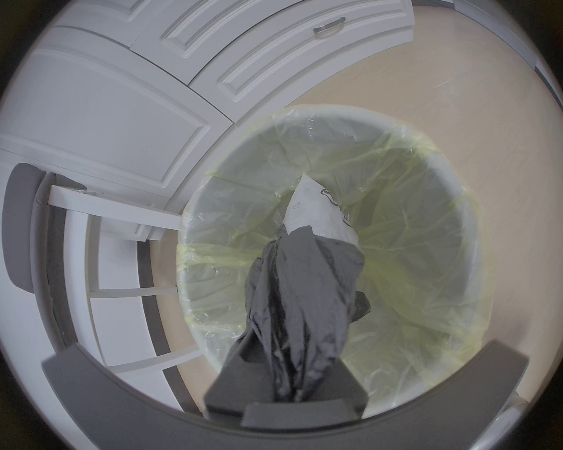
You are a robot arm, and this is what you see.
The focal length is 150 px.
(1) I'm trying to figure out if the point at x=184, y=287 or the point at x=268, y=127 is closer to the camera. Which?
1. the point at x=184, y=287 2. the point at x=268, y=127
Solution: 2.
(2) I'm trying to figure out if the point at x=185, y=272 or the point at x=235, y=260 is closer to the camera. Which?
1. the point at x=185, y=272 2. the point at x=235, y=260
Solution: 1.
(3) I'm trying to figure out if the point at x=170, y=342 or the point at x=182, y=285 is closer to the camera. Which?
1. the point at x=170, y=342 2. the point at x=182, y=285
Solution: 2.
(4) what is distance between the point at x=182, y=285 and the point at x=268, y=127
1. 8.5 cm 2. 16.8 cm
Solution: 2.
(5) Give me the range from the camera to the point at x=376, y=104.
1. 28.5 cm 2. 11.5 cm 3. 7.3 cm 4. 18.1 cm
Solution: 1.
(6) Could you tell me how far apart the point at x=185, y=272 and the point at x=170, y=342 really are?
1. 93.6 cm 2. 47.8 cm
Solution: 1.
